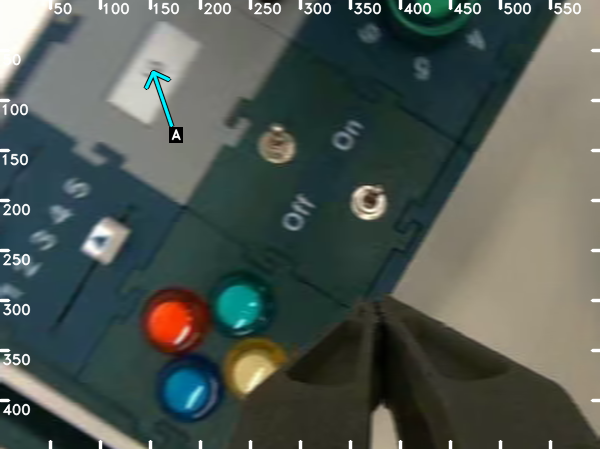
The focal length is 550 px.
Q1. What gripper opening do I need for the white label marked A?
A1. It's about 2.7 centimeters across.

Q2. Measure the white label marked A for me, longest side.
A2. Looks like 5.0 centimeters.

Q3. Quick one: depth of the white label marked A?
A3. It's roughly 27.3 centimeters from the lens.

